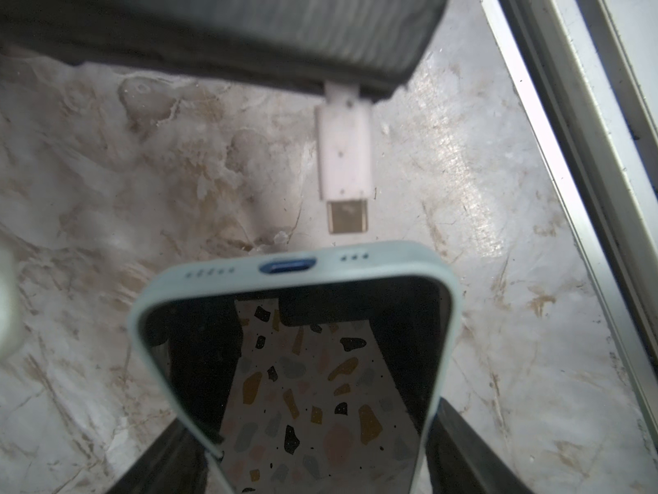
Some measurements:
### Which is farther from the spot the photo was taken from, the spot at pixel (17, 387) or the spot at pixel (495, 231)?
The spot at pixel (17, 387).

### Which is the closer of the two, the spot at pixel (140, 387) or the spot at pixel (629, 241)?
The spot at pixel (629, 241).

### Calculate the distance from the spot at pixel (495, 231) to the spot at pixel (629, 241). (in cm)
6.2 cm.

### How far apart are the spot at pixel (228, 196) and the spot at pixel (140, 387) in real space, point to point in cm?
12.7 cm.

